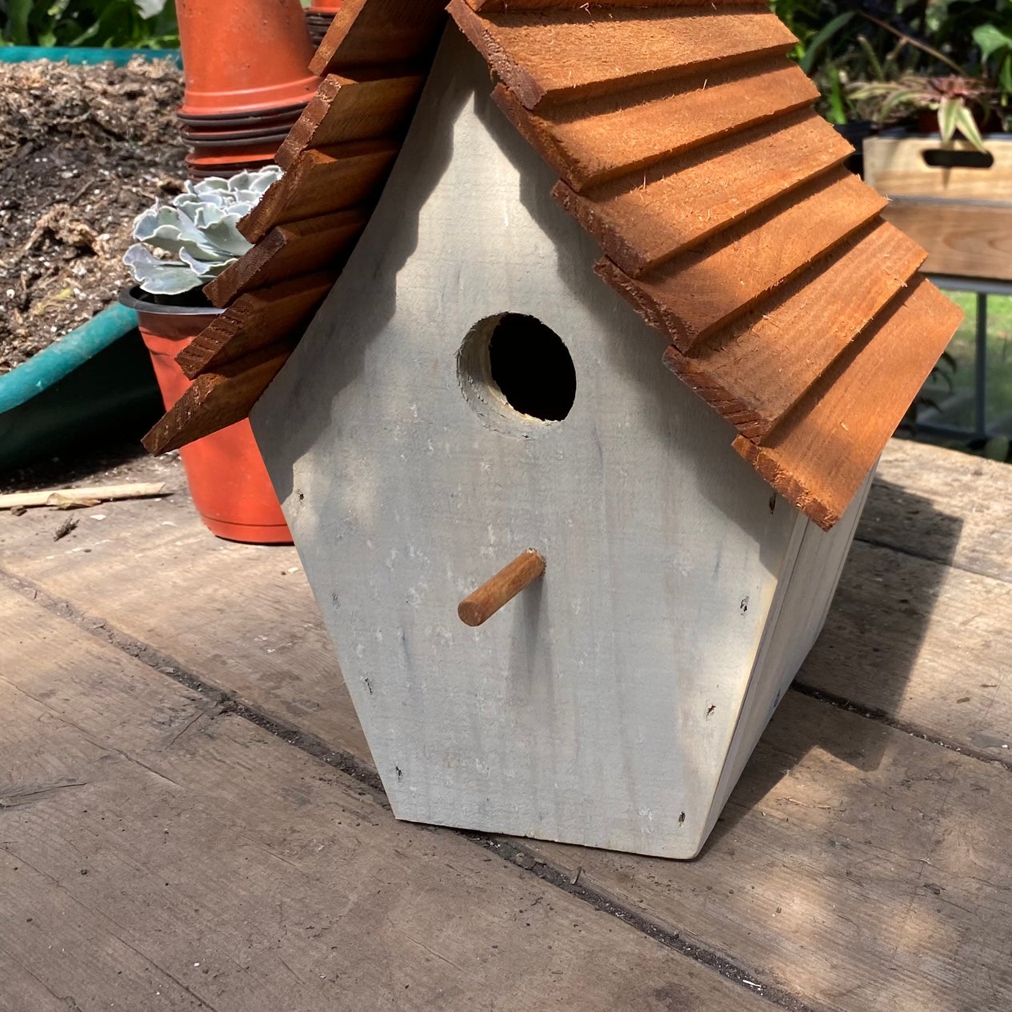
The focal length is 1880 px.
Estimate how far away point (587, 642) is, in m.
0.504
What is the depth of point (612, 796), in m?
0.519
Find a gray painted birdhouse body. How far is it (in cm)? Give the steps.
Pixel: (505, 484)
Endpoints: (447, 37), (661, 853)
Size in pixels = sqrt((661 - 447)^2 + (853 - 37)^2) = 844 px
Actual size: about 22.4 cm
Depth = focal length * actual size / size in pixels = 1880 * 22.4 / 844 = 49.9 cm
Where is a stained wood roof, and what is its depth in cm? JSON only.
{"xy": [618, 134], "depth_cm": 45.0}
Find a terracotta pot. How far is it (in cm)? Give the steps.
Pixel: (220, 451)
Endpoints: (135, 291), (259, 542)
Size in pixels = sqrt((259 - 135)^2 + (542 - 291)^2) = 280 px
Actual size: about 10.6 cm
Depth = focal length * actual size / size in pixels = 1880 * 10.6 / 280 = 71.2 cm
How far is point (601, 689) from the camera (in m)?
0.508
